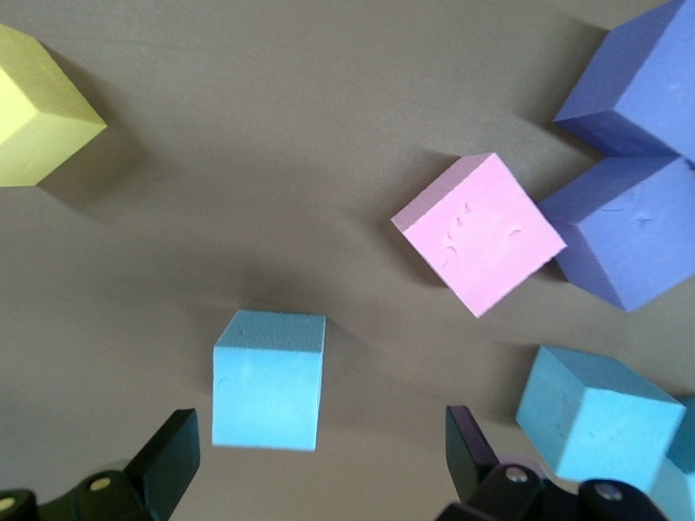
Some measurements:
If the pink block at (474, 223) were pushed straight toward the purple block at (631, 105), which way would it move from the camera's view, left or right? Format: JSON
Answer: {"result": "right"}
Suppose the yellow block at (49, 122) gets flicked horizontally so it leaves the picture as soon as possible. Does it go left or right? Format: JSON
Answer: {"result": "left"}
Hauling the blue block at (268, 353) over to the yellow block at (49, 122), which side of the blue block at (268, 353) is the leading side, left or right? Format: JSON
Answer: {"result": "left"}
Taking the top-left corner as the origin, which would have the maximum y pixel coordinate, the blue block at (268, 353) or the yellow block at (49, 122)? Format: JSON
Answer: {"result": "the blue block"}
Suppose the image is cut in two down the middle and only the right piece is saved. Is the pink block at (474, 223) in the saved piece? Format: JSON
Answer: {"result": "yes"}
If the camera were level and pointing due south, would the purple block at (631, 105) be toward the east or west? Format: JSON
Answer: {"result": "west"}
